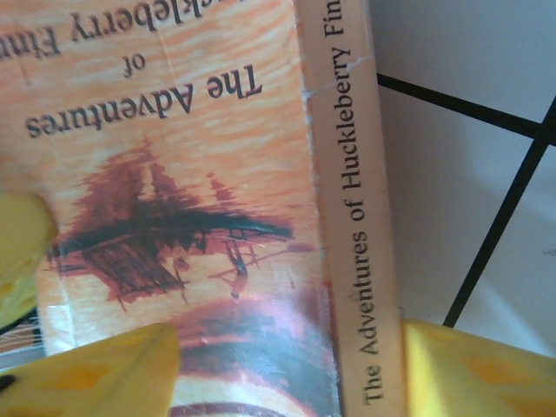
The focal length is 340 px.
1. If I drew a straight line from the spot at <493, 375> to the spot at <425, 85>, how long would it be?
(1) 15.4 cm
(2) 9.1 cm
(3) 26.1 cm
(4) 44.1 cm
2
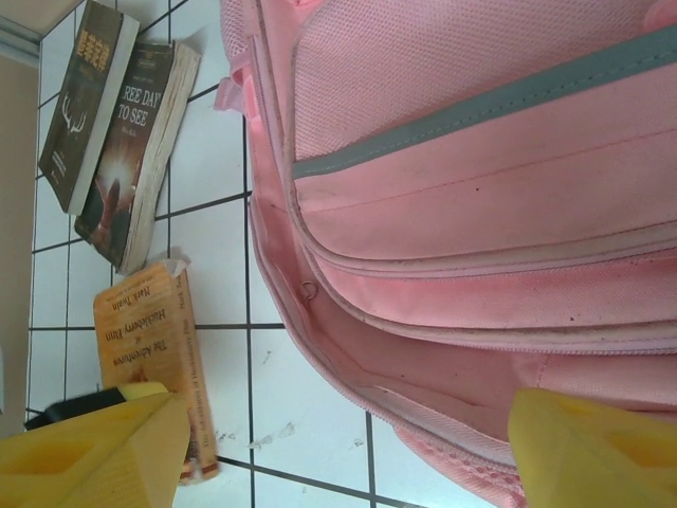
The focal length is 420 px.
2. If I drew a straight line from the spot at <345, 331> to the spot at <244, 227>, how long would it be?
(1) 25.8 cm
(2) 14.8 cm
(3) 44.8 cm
2
